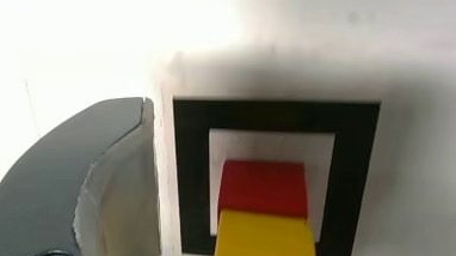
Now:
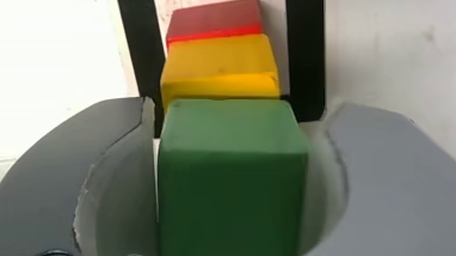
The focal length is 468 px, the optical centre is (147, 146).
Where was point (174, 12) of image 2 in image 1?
[227, 162]
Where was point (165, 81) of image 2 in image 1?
out of view
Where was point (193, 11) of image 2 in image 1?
[244, 165]
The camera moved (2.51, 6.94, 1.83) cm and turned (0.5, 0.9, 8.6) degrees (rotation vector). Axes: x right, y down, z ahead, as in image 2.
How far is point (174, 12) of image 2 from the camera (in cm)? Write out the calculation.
Same point in image 1: (227, 162)
Lens distortion: small
Without the rotation = (227, 162) rotated by (-0.5, -0.9, -8.6) degrees = (221, 154)
Shift in y = 154 - 12 = 142 px
Pixels from centre = 154 - 146 = 8 px
Depth = (focal length · move down - pixels from centre · move ahead) / shift = (468 · 6.94 - 8 · 1.83) / 142 = (3247.92 - 14.64) / 142 = 3233.28 / 142 = 22.8 cm
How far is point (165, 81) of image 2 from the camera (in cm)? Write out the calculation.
Same point in image 1: out of view, so can't triangulate
Estimated depth ≈ 16.5 cm
